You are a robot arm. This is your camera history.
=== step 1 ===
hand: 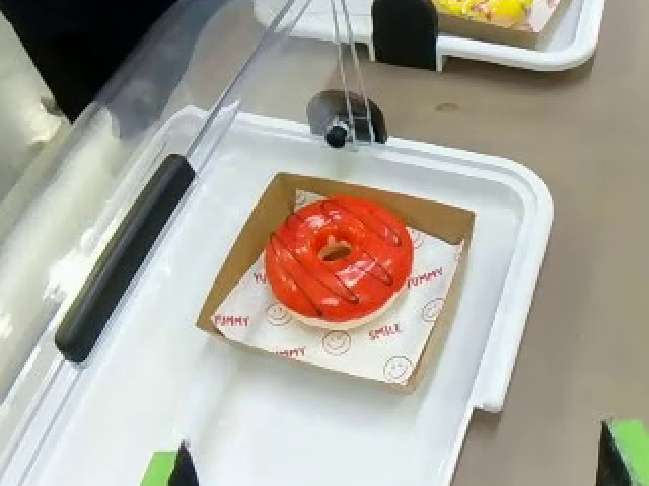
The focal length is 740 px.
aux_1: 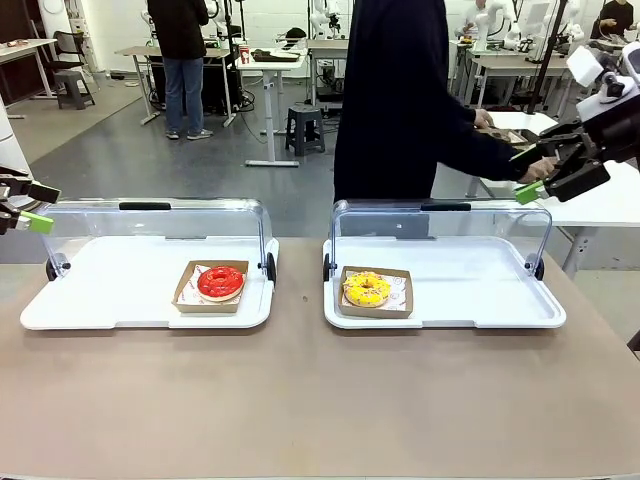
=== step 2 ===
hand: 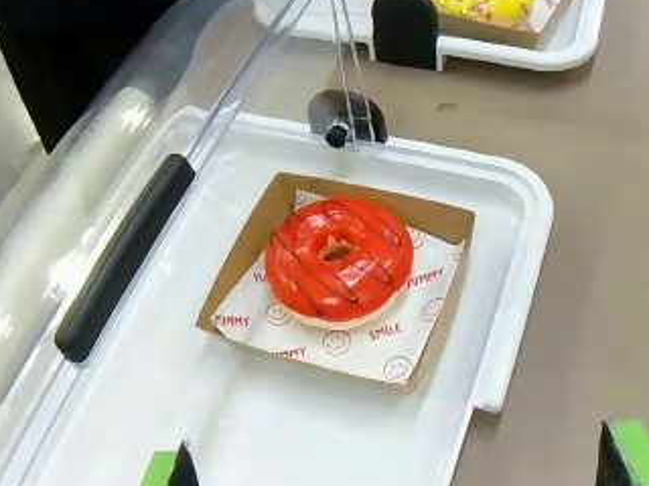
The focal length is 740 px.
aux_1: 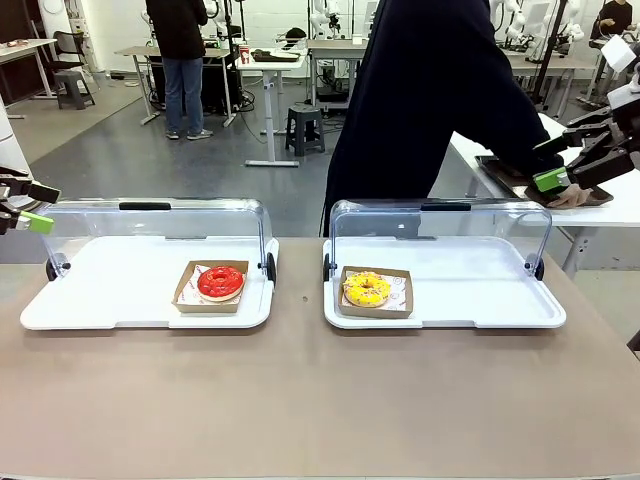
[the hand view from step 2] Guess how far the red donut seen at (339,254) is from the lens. about 461 mm
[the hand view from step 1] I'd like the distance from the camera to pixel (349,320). about 437 mm
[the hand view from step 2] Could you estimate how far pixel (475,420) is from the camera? about 417 mm
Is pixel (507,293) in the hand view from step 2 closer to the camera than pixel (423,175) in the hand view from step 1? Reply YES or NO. YES
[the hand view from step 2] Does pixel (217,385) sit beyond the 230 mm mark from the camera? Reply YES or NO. YES
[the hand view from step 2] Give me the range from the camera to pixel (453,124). about 557 mm
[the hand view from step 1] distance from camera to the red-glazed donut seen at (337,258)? about 460 mm
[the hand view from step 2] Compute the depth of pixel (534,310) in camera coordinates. about 453 mm
